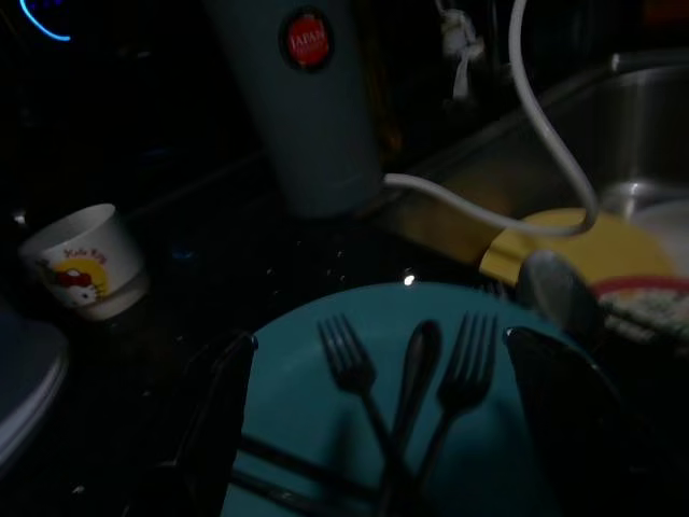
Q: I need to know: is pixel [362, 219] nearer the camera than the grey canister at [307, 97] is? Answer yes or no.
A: No
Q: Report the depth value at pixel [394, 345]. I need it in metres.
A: 0.263 m
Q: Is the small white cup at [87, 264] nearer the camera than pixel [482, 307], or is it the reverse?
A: Pixel [482, 307]
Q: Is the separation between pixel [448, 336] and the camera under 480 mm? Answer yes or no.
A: Yes
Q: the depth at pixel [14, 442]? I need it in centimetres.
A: 28.2 cm
